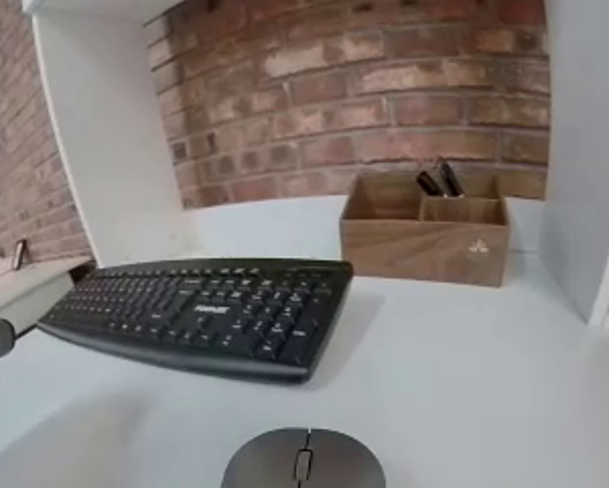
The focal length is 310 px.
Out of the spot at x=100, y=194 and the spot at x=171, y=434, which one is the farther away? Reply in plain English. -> The spot at x=100, y=194 is farther.
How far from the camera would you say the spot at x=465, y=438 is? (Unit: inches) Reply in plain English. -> Its depth is about 5.5 inches.
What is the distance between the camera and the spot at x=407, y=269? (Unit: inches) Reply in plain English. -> The spot at x=407, y=269 sits about 14.2 inches away.
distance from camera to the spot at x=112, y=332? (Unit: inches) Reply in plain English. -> Approximately 10.9 inches.
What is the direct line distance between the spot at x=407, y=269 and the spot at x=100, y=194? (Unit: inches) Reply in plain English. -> They're about 20.3 inches apart.
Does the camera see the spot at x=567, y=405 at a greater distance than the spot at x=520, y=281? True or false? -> False
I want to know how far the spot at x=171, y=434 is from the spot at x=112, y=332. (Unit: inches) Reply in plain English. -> That's roughly 6.5 inches.
